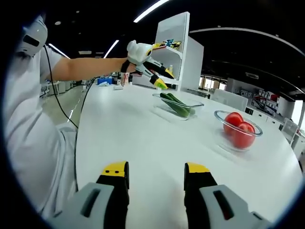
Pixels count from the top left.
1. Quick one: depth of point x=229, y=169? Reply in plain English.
Around 5.2 inches.
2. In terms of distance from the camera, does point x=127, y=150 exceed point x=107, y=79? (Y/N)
N
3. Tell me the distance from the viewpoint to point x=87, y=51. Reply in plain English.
Point x=87, y=51 sits about 146.7 inches away.
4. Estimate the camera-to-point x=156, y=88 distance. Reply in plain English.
Approximately 44.0 inches.
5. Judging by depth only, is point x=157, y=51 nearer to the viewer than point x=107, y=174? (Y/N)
N
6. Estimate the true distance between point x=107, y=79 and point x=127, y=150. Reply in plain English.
The distance is about 52.1 inches.
